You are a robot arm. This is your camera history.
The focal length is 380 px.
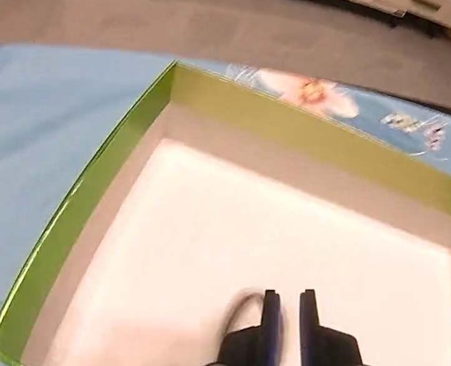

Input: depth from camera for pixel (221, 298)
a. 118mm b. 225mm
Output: b. 225mm
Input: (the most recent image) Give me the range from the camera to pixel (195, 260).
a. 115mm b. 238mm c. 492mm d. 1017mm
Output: b. 238mm
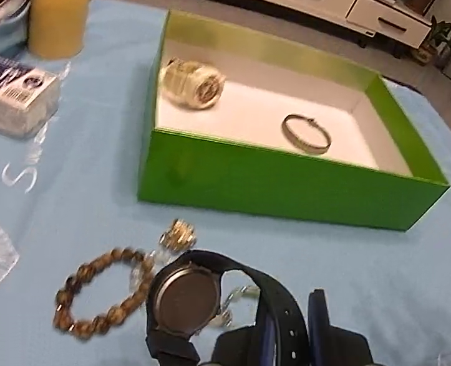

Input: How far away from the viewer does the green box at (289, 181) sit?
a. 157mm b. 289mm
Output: b. 289mm
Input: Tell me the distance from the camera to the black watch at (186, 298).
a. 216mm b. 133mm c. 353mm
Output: b. 133mm
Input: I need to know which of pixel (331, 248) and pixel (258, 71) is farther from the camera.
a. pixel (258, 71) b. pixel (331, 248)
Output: a. pixel (258, 71)
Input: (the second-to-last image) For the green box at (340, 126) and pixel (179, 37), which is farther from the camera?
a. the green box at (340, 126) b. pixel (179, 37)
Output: b. pixel (179, 37)
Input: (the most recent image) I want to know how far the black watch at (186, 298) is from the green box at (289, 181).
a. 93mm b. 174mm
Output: b. 174mm
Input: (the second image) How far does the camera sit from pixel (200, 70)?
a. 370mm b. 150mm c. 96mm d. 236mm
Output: a. 370mm
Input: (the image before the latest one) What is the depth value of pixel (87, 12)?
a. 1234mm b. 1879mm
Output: a. 1234mm
